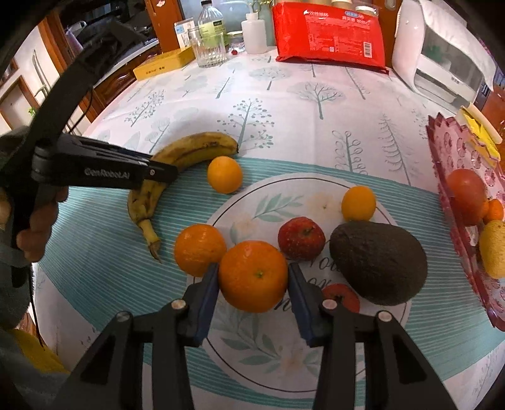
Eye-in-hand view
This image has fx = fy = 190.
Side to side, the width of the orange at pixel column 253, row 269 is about 4.0 cm.
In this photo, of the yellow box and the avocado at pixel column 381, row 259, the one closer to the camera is the avocado.
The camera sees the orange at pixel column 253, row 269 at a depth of 10.3 cm.
